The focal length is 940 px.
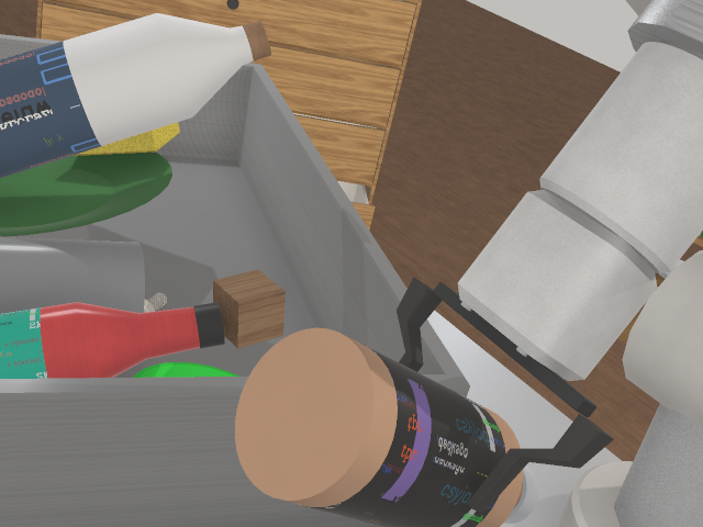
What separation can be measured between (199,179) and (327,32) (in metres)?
1.31

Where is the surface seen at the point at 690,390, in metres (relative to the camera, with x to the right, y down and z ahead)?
(0.204, 0.076, 0.566)

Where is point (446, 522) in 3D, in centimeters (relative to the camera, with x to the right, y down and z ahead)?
(3.8, 10.4, 37.8)

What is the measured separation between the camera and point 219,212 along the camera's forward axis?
0.99 metres

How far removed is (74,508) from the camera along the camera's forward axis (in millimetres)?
548

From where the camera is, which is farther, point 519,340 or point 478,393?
point 478,393

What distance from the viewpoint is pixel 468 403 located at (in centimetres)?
39.3

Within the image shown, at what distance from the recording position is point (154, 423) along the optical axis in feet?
1.75

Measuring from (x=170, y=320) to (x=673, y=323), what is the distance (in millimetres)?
324

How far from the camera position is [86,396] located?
510 millimetres

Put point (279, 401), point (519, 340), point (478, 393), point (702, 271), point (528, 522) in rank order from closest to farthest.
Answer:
point (279, 401), point (519, 340), point (702, 271), point (528, 522), point (478, 393)

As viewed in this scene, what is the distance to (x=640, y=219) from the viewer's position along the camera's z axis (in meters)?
0.36

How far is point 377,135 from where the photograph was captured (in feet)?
7.92

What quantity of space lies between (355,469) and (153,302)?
1.624 feet

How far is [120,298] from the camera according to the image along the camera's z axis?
26.99 inches

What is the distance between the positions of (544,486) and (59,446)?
1.211 feet

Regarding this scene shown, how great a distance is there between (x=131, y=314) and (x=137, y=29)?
0.24m

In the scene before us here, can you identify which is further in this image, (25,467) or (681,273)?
(681,273)

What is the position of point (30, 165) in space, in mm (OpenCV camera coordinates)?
(-256, -78, 752)

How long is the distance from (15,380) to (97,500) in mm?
94

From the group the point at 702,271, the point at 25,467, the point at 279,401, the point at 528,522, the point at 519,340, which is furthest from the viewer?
the point at 528,522

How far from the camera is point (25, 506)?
1.761ft

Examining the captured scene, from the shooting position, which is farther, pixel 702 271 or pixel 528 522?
pixel 528 522
